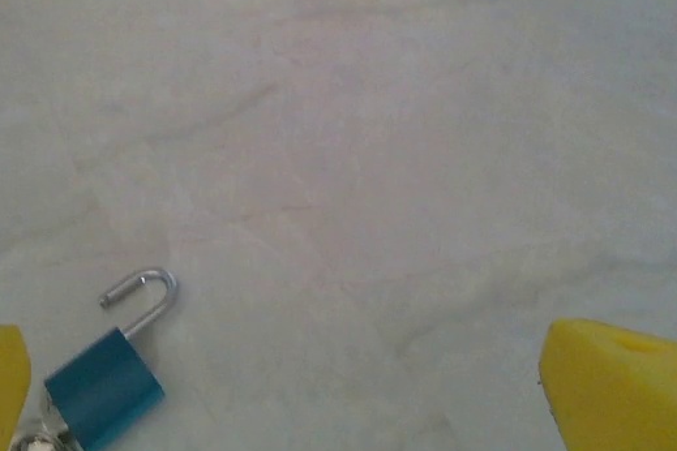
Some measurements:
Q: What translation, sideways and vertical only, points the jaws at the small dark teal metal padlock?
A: left: 0.049 m / down: 0.047 m
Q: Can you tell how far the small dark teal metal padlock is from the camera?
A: 0.141 m
